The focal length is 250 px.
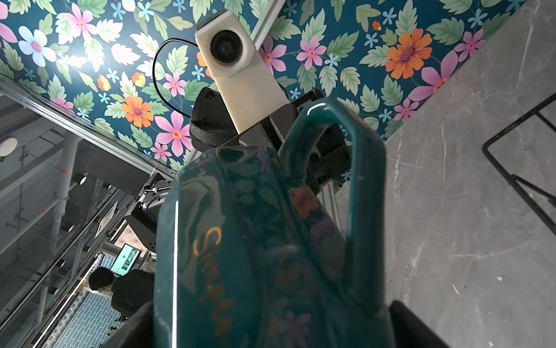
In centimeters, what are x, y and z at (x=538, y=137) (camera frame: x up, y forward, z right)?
(4.6, 34.2, 34.9)

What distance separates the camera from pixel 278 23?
0.56 meters

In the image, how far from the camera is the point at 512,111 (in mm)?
388

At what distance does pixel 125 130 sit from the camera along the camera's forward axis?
0.73m

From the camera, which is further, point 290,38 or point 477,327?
point 290,38

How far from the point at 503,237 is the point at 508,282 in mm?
52

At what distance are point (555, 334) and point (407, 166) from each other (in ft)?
1.04

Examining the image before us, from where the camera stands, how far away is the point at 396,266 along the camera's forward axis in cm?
43.7

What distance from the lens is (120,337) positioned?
71 mm

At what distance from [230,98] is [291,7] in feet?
1.52

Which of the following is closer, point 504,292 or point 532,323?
point 532,323

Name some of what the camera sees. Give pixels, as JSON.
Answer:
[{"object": "dark teal mug", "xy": [246, 283]}]

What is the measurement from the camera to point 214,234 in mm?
82

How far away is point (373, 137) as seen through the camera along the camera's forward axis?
0.08m

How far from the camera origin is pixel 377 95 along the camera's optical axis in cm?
64.2

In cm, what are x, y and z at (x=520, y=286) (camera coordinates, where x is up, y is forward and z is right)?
(-11.9, 28.9, 27.3)

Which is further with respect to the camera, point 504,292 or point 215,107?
point 504,292

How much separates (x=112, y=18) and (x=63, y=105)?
0.30 m
